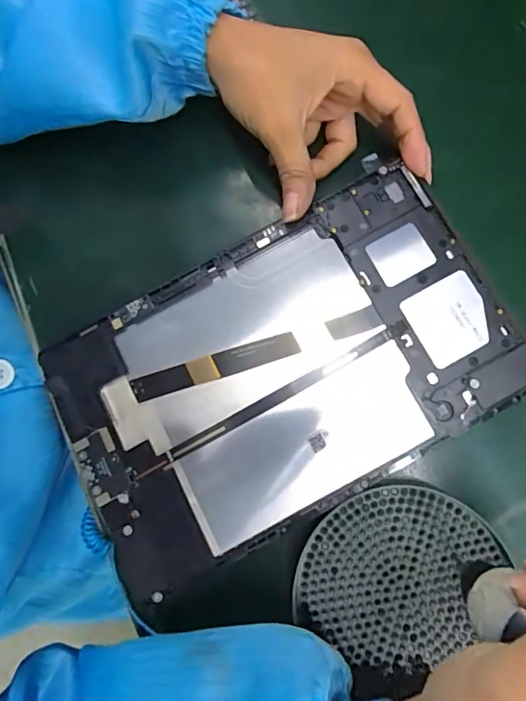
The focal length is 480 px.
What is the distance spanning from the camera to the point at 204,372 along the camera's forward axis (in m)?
0.27

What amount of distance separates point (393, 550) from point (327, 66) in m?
0.26

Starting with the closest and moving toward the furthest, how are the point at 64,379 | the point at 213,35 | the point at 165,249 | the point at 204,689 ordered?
1. the point at 204,689
2. the point at 213,35
3. the point at 64,379
4. the point at 165,249

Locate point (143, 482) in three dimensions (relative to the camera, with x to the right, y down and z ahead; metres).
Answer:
(-0.063, 0.069, 0.267)

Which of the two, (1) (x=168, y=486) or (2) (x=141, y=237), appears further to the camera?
(2) (x=141, y=237)

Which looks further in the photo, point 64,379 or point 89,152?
point 89,152

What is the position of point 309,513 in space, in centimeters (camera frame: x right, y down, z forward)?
(2.5, 8.3, 25.3)

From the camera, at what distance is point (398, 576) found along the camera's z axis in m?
0.26

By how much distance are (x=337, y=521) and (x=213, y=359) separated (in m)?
0.11

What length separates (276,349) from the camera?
0.26 m

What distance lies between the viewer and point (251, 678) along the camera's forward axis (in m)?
0.21

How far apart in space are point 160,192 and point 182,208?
2.0cm

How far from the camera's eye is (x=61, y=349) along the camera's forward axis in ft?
0.92

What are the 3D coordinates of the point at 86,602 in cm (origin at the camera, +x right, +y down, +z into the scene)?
(-15.5, 22.1, 45.8)

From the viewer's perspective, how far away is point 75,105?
27.0cm

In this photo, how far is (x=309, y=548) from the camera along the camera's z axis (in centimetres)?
26.8

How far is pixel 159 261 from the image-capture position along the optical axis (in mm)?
318

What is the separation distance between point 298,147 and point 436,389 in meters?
0.15

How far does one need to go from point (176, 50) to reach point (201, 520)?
25.0 cm

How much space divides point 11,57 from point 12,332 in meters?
0.17

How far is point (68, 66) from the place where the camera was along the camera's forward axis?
0.865 feet

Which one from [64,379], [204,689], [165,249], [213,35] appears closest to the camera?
[204,689]

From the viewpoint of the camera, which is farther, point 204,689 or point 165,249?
point 165,249
